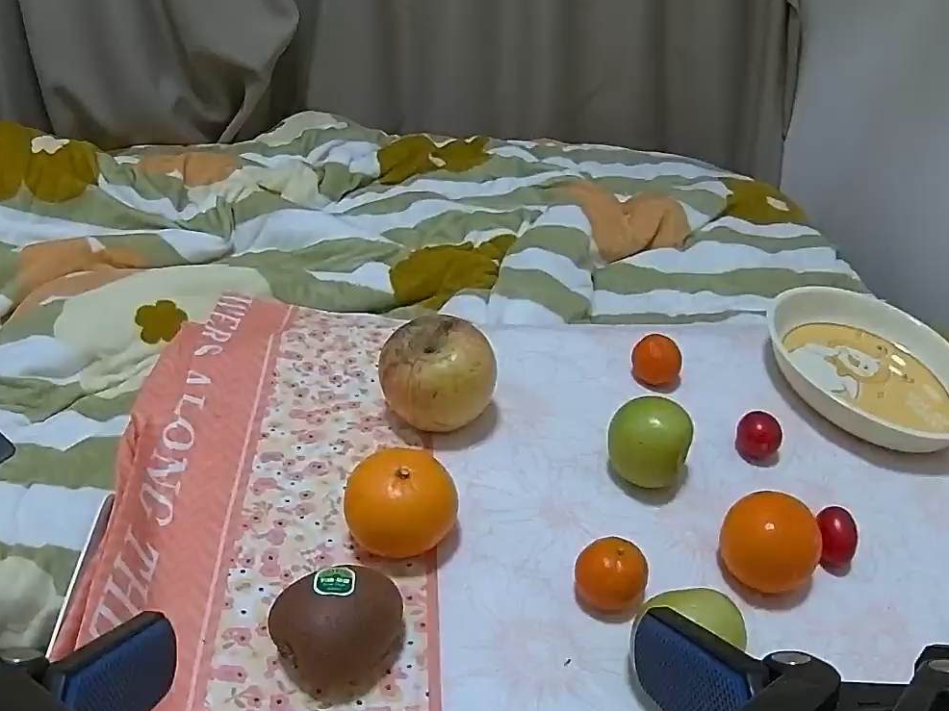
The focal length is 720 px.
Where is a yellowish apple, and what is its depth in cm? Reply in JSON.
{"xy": [438, 371], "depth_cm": 41.1}
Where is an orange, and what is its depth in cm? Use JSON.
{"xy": [399, 503], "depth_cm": 35.2}
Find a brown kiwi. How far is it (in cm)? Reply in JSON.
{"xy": [337, 631], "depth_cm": 30.4}
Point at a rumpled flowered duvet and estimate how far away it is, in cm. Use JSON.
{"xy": [263, 237], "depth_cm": 103.5}
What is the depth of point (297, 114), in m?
1.451
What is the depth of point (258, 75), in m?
1.274
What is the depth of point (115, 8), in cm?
115.1
